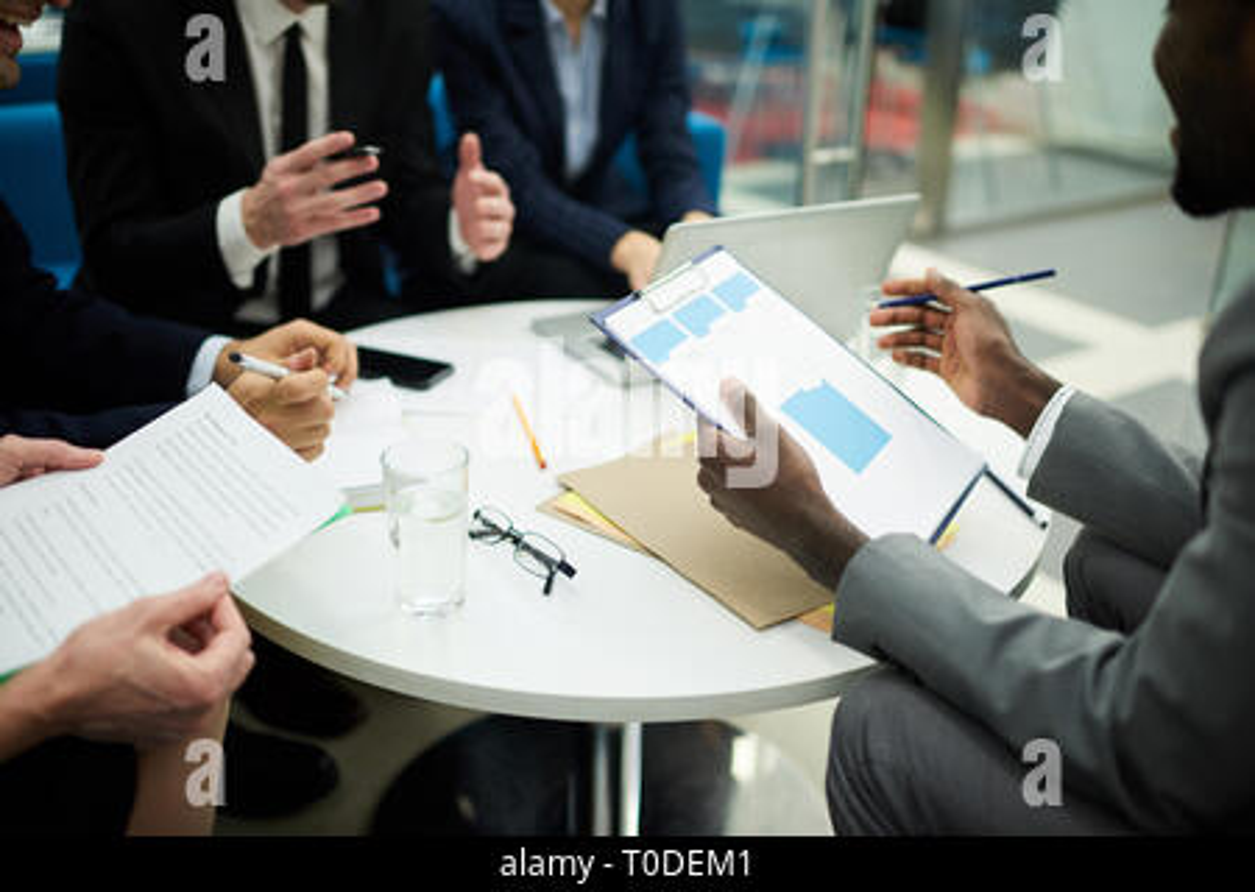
Operator: Give an estimate of the overall length of the notepad near 799,394. Roughly is fine. Spell it out.
Robot: Twenty-nine centimetres
Operator: 4 centimetres of clearance, enough for the glass of water near 428,522?
Robot: No
Operator: How long is the glass of water near 428,522 physically? Roughly is fine. Spell it out.
Robot: Twelve centimetres
Operator: Work out which of the glass of water near 428,522 and the blue pen near 969,288 is closer to the camera.
Robot: The glass of water
Operator: Pick the farther one: the notepad near 799,394 or the black smartphone near 402,369.
Robot: The black smartphone
Operator: How long is the blue pen near 969,288, as best you can tell? Roughly is fine. Spell it out.
Robot: Sixteen centimetres
